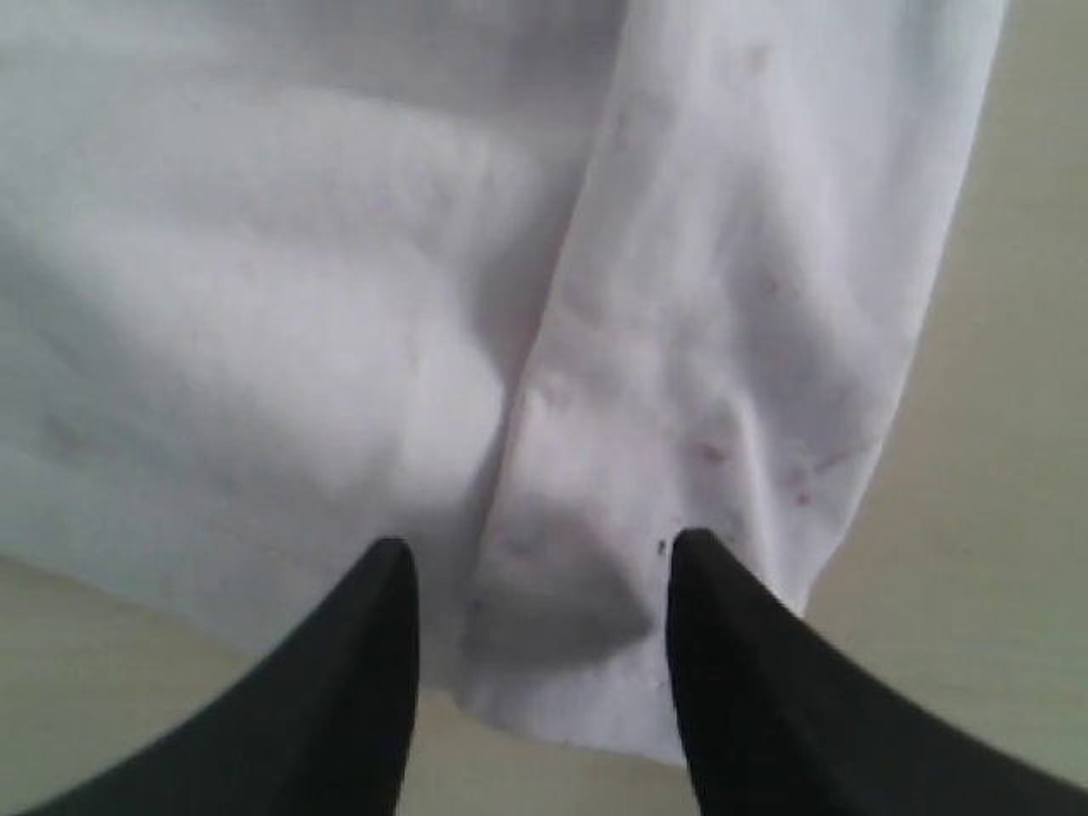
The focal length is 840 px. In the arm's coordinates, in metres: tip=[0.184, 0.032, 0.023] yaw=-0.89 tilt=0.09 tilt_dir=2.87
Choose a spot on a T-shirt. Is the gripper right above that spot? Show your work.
T-shirt: pixel (578, 595)
Where the gripper would land: (559, 521)
Error right in the image ≈ 0.004 m
Error up in the image ≈ -0.013 m
Image right, in the arm's axes = (cos(yaw), sin(yaw)) = (cos(-0.89), sin(-0.89)) = (0.629, -0.777)
Image up, in the arm's axes = (-sin(yaw), cos(yaw)) = (0.777, 0.629)
Move = error right · image right + error up · image up = 0.004 · (0.629, -0.777) + (-0.013) · (0.777, 0.629) = (-0.008, -0.011) m
Target = tip + move = (0.184, 0.032) + (-0.008, -0.011) = (0.176, 0.021) m
Distance to move = √((-0.008)² + (-0.011)²) = 0.014 m
Lined up (within 0.02 m)? 0.014 < 0.02, so yes
